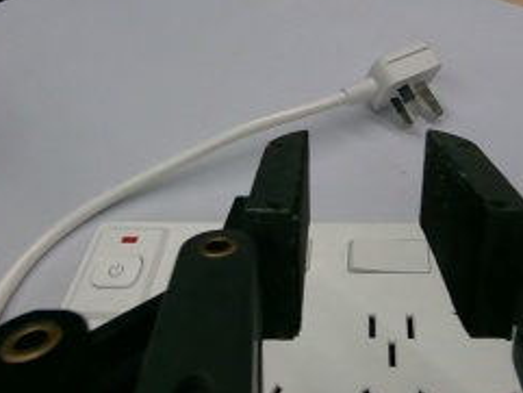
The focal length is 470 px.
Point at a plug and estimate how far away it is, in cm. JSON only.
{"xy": [402, 70], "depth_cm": 23.9}
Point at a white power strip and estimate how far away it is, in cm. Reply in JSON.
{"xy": [383, 346], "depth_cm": 15.2}
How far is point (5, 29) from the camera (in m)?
0.366
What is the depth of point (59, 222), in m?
0.220
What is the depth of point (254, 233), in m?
0.075
